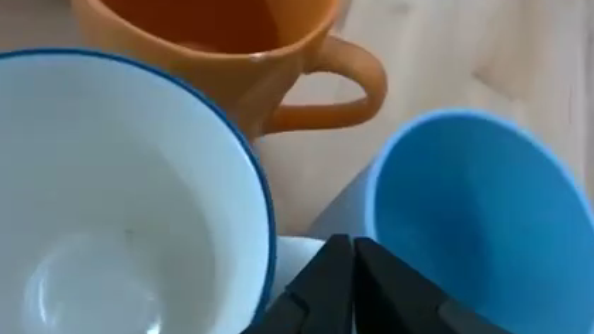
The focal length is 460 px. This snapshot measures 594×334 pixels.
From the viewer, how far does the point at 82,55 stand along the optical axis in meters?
0.11

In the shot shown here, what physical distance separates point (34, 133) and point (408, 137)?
107mm

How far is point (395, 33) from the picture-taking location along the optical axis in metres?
0.29

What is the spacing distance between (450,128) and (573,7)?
281mm

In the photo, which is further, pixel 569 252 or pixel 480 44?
pixel 480 44

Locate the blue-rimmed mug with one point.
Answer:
[65, 242]

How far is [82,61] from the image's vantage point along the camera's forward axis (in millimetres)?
110

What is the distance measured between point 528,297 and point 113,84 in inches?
6.09

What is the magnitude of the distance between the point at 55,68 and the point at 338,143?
0.16 metres

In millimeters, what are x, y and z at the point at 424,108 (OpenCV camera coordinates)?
(76, -35, 270)

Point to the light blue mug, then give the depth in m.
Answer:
[484, 242], 0.191 m

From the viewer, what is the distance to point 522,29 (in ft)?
1.07

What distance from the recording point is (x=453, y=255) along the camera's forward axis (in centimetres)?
20.7

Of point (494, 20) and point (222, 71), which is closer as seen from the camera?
point (222, 71)

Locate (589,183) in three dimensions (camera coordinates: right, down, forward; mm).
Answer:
(187, 10, 286)

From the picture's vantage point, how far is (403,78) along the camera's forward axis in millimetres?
274

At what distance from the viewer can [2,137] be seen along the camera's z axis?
11.2 centimetres

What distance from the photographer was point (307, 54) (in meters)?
0.14

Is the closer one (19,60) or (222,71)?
(19,60)
